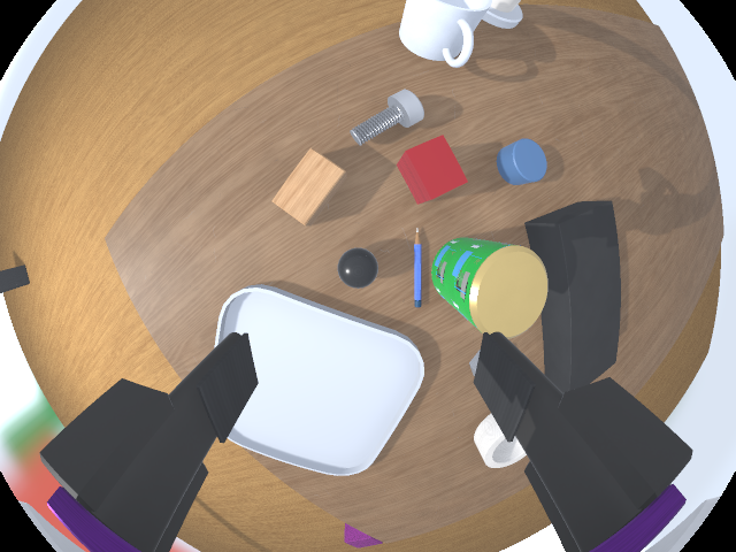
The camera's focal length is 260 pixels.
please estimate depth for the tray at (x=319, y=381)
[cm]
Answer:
It's roughly 29.5 cm from the lens.
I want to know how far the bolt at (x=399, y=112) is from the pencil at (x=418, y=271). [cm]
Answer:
approx 16.6 cm
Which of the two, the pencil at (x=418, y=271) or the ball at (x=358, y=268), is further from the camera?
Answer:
The pencil, I'd say.
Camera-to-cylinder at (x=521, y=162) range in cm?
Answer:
Roughly 21.8 cm.
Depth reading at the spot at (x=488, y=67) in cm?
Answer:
About 22.8 cm.
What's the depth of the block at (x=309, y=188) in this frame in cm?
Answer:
It's about 22.3 cm away.
